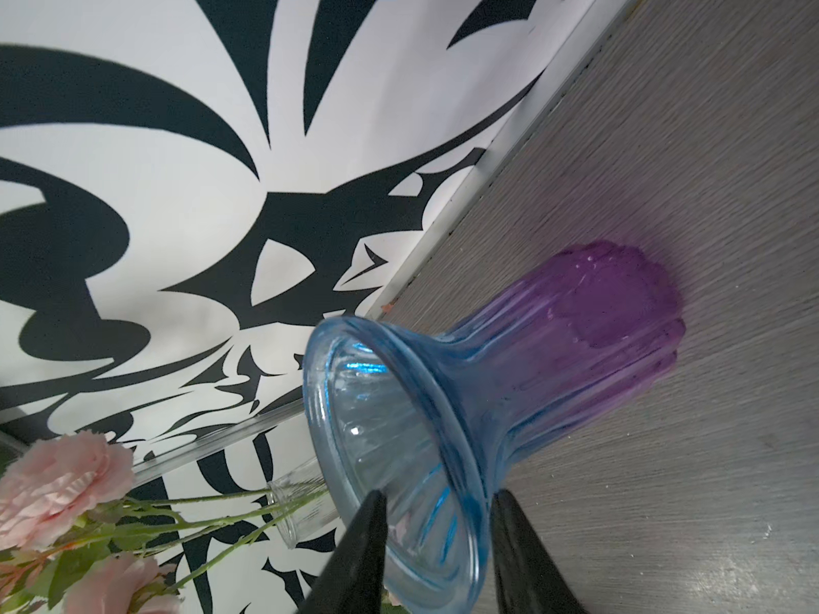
Along the approach axis only, how far from the fingertips to the pink bloom @ (74, 472)?
Answer:
0.096 m
If you want to line up with the pink bloom @ (74, 472), is it a left or a right move?
Answer:
left
